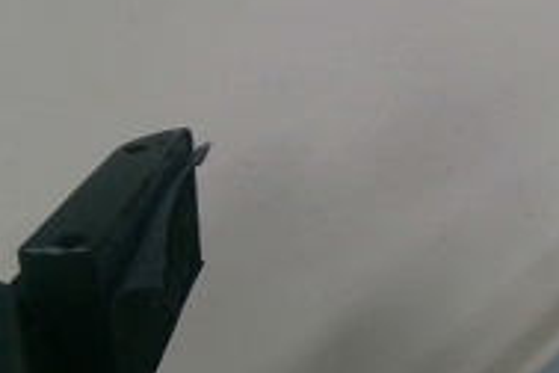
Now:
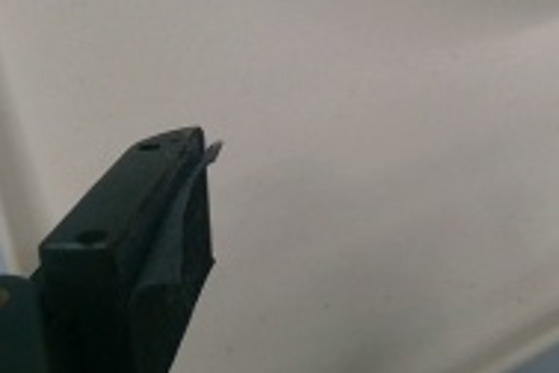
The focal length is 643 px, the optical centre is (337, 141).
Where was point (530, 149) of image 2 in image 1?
[341, 267]
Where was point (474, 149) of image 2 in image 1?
[278, 279]
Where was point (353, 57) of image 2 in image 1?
hidden
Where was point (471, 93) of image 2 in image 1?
[271, 208]
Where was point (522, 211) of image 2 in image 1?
[335, 349]
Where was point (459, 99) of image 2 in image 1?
[258, 218]
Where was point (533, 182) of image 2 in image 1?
[346, 308]
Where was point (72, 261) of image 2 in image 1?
on the gripper
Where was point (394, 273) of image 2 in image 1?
out of view
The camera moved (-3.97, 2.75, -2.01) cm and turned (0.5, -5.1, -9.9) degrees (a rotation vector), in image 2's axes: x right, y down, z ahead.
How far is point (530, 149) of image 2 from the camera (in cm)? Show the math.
Same point in image 1: (341, 267)
Lens distortion: small
Corrected for the turn = (341, 267) rotated by (-0.5, 5.1, 9.9) degrees = (376, 277)
Parallax in x = 376 - 530 = -154 px
Pixels from centre = 376 - 337 = 39 px
Depth = (focal length · move right - pixels from centre · move ahead) / parallax = (643 · (-3.97) - 39 · (-2.01)) / (-154) = (-2552.71 - (-78.39)) / (-154) = -2474.32 / (-154) = 16.1 cm
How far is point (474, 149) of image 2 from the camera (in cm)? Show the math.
Same point in image 1: (278, 279)
Lens distortion: small
Corrected for the turn = (278, 279) rotated by (-0.5, 5.1, 9.9) degrees = (312, 277)
Parallax in x = 312 - 474 = -162 px
Pixels from centre = 312 - 337 = -25 px
Depth = (focal length · move right - pixels from centre · move ahead) / parallax = (643 · (-3.97) - (-25) · (-2.01)) / (-162) = (-2552.71 - 50.25) / (-162) = -2602.96 / (-162) = 16.1 cm
